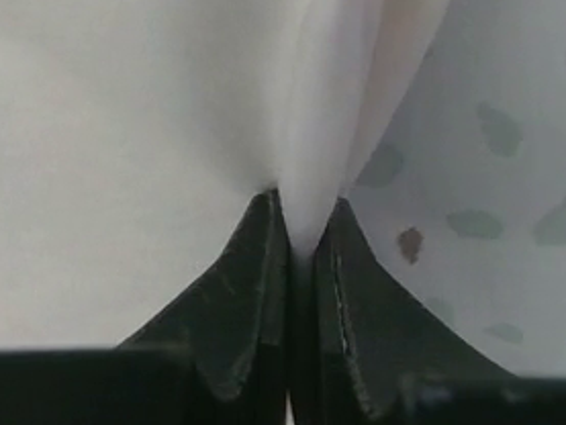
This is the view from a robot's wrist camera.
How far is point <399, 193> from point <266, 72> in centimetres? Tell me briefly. roughly 4.3 cm
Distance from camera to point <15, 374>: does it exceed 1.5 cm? Yes.
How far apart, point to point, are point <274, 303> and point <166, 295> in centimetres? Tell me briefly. Straight line: 8.9 cm.
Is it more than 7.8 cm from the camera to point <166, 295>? Yes.
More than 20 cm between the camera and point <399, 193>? No.
